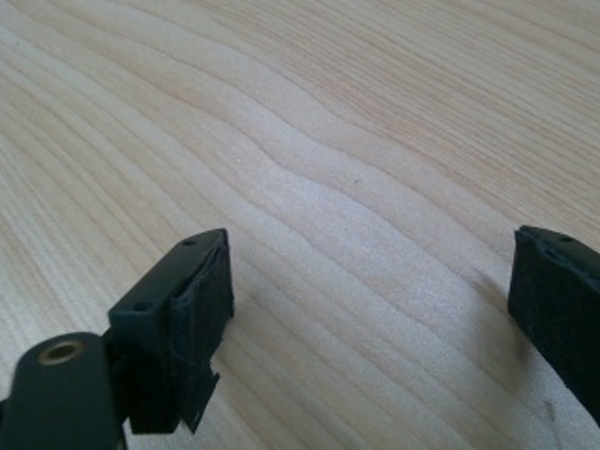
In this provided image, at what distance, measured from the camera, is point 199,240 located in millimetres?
86

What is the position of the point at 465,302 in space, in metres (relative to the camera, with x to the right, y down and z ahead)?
(0.043, 0.020, 0.101)

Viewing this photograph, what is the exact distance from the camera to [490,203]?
115 mm

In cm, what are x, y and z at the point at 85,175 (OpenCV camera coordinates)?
(-6.6, -1.5, 13.2)

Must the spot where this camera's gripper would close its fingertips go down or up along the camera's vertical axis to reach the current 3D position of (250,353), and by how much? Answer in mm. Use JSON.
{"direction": "down", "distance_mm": 25}

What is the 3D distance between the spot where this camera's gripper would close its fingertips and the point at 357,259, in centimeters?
0.5

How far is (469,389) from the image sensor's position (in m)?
0.091

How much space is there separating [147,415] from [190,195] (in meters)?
0.072

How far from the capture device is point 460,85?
14.0 centimetres

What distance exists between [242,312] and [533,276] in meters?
0.068

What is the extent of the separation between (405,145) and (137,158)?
8.5 cm

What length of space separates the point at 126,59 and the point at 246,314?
113 mm

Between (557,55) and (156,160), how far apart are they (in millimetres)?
149

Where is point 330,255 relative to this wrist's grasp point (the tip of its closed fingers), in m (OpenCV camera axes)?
(-0.010, 0.002, 0.000)

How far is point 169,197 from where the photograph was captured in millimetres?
125

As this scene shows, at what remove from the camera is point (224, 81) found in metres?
0.149

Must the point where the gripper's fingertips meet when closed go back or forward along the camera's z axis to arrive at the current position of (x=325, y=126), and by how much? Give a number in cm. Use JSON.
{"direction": "forward", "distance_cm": 2.4}

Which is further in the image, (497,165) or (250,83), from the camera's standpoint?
(250,83)

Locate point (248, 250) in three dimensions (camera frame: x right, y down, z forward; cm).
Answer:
(-1.4, 0.7, 11.4)

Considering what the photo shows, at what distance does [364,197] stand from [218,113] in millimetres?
59

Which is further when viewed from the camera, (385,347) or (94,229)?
(94,229)

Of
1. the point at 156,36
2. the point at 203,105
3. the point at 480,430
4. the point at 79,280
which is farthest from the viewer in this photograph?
the point at 156,36

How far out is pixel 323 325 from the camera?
0.102m

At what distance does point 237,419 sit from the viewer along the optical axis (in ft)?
0.306

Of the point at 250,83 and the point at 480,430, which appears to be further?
the point at 250,83

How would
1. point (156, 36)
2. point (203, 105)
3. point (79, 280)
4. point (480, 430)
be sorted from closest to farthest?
point (480, 430)
point (79, 280)
point (203, 105)
point (156, 36)

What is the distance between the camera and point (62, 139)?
0.140 metres
